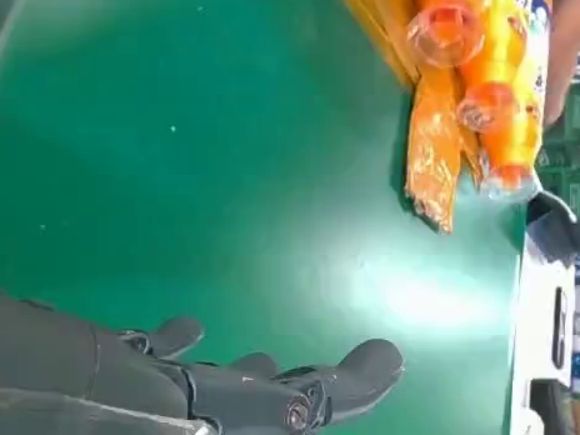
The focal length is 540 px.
How far are the spot at pixel [48, 68] and the counter @ [238, 164] from each other? Reply in plain English. -> The distance of the spot at pixel [48, 68] from the counter @ [238, 164] is about 12.0 cm.
How far from the camera would you say the spot at pixel [95, 0] is? Reply in plain English. -> The camera's distance to the spot at pixel [95, 0] comes out to 22.8 cm.
Which is farther from the spot the photo was taken from, the counter @ [238, 164] or the spot at pixel [124, 290]? Reply in plain English. -> As for the counter @ [238, 164] and the spot at pixel [124, 290], the farther away is the counter @ [238, 164].
Check if the spot at pixel [48, 68] is closer to camera than the spot at pixel [255, 6]. Write 1 for yes and 0 for no. -> 1
How far does the camera sit from the spot at pixel [343, 291]? Reply in plain English. -> From where the picture was taken, the spot at pixel [343, 291] is about 40.1 cm away.
Which has more distance from the camera: the spot at pixel [408, 13] or the spot at pixel [123, 66]? Reply in plain English. -> Between the spot at pixel [123, 66] and the spot at pixel [408, 13], the one lying at greater depth is the spot at pixel [408, 13].
Find the real distance, not the image one, between the spot at pixel [123, 66] and the spot at pixel [95, 0]. Reply in plain English. -> The distance separating the spot at pixel [123, 66] and the spot at pixel [95, 0] is roughly 2.9 cm.
